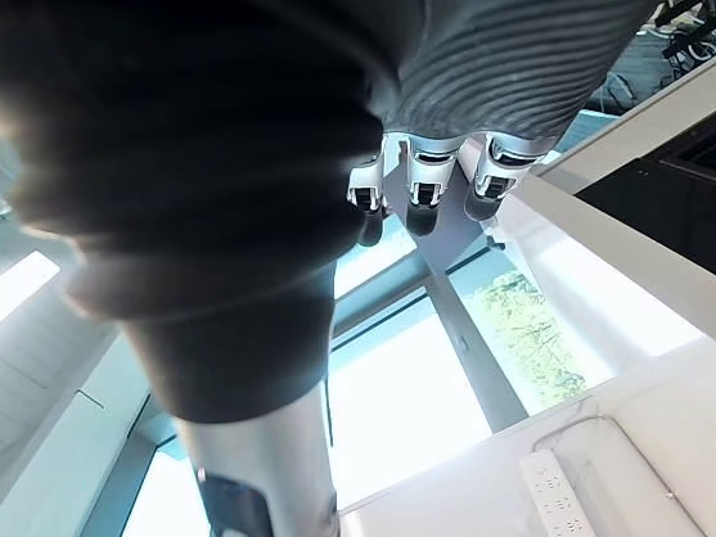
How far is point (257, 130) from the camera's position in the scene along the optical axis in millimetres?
49

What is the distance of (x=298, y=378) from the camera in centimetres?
6.1

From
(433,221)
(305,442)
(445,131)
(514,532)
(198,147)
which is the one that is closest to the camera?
(198,147)

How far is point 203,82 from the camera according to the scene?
0.04 meters

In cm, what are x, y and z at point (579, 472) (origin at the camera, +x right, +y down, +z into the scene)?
(39.4, 36.4, 69.2)

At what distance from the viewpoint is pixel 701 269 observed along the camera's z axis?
12.49 inches

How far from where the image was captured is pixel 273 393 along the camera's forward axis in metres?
0.06

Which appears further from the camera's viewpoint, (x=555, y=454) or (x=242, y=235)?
(x=555, y=454)

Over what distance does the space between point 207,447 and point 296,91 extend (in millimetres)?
56

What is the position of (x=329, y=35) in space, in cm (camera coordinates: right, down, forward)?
(-0.4, -3.1, 5.3)

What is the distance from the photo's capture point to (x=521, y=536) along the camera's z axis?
0.64 metres

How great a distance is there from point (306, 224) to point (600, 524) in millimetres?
817

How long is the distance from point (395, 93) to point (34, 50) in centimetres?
5.1

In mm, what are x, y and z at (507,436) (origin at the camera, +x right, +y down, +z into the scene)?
(292, 330, 759)

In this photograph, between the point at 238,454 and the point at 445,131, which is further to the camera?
the point at 445,131

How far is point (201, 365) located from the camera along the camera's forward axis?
0.06 m

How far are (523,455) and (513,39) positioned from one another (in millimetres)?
809

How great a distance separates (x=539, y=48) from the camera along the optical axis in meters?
0.08

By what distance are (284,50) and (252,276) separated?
0.096ft

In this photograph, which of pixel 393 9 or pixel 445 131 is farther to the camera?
pixel 445 131

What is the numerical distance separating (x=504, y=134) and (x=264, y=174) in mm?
78

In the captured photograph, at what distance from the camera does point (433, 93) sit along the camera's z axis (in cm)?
8.6

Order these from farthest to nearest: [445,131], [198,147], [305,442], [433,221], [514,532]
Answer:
[514,532], [433,221], [445,131], [305,442], [198,147]
